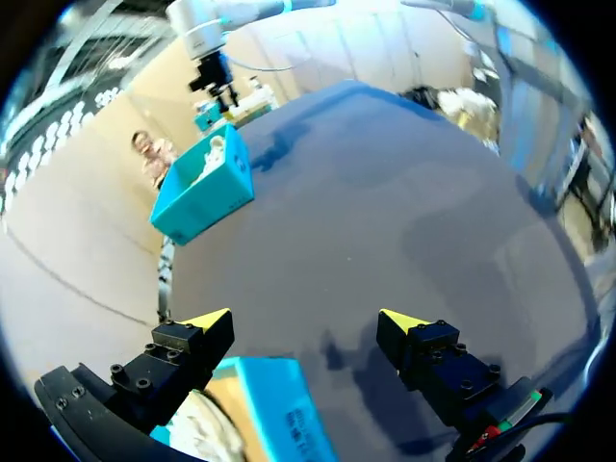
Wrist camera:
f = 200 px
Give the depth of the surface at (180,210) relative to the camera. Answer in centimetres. 47.3 centimetres
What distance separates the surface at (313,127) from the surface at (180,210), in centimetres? 51.3 centimetres
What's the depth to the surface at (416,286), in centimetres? 27.8 centimetres
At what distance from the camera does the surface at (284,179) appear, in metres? 0.534 metres
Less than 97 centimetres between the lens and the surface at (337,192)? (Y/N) Y
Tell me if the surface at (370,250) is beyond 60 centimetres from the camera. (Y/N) N
